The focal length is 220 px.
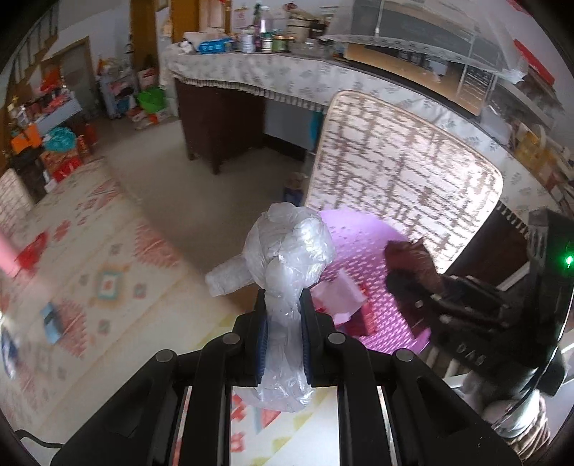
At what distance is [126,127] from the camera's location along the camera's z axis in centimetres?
216.1

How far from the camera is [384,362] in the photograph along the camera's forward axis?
67mm

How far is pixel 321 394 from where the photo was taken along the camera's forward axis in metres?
0.171

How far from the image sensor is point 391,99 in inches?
20.82

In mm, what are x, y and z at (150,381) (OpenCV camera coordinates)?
(-43, 46, 50)

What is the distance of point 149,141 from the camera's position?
1867 mm

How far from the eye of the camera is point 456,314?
3.96 inches

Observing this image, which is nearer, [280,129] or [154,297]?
[154,297]

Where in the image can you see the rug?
[90,272]

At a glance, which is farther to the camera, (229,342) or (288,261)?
(288,261)

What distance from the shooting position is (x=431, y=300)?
0.404ft

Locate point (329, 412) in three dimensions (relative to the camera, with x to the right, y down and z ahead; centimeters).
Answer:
(4.1, 16.5, 16.0)

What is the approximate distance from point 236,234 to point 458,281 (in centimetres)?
115.8

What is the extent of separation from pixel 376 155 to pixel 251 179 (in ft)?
3.988

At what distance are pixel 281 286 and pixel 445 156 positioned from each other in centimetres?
41.8

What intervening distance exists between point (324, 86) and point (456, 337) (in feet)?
2.658

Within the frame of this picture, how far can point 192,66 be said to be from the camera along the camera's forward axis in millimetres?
886

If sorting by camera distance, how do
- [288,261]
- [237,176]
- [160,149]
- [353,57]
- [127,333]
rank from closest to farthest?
[288,261], [127,333], [353,57], [237,176], [160,149]
